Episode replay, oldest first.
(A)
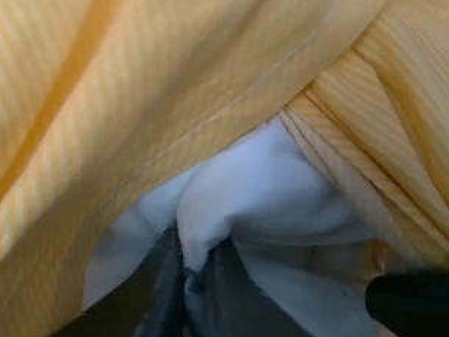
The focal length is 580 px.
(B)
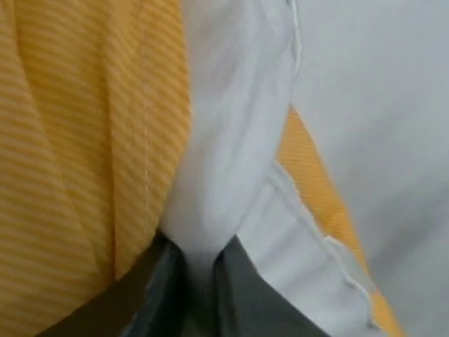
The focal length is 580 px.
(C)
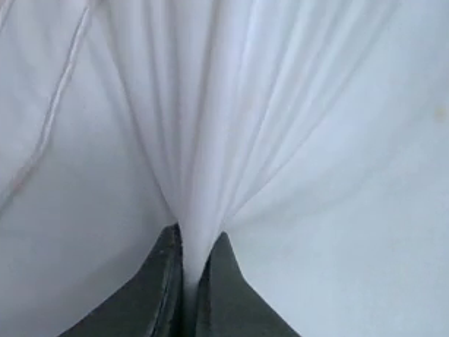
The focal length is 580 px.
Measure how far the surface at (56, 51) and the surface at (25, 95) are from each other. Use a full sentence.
The vector from the surface at (56, 51) to the surface at (25, 95) has a length of 2.4 cm.
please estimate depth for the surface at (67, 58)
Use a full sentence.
Along the camera's viewing axis, the surface at (67, 58) is 24.5 cm out.
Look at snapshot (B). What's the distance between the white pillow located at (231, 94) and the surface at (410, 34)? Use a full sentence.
Taking depth into account, the white pillow located at (231, 94) and the surface at (410, 34) are 37.9 cm apart.
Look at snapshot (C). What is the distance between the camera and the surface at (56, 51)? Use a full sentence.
The surface at (56, 51) appears at a camera distance of 24.7 cm.
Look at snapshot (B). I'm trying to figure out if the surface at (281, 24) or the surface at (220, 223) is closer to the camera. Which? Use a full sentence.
Of the surface at (281, 24) and the surface at (220, 223), the one in front from the camera's view is the surface at (220, 223).
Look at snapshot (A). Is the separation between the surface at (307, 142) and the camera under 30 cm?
Yes
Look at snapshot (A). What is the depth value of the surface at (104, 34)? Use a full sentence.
Looking through the camera, the surface at (104, 34) is about 11.2 cm away.
